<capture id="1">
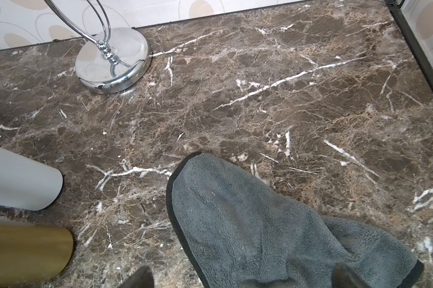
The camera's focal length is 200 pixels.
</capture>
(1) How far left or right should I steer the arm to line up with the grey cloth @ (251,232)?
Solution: 11 millimeters right.
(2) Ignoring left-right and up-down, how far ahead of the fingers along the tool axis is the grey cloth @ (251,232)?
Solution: 122 millimeters.
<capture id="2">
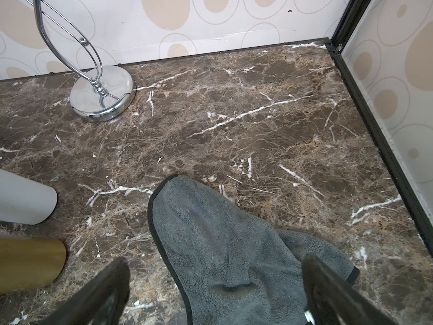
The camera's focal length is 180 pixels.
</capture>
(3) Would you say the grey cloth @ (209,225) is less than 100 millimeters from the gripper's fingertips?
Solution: No.
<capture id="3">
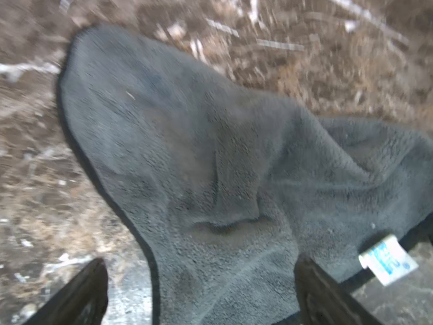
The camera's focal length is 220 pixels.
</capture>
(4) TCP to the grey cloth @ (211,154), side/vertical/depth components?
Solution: 7 millimeters right, 11 millimeters up, 76 millimeters forward.
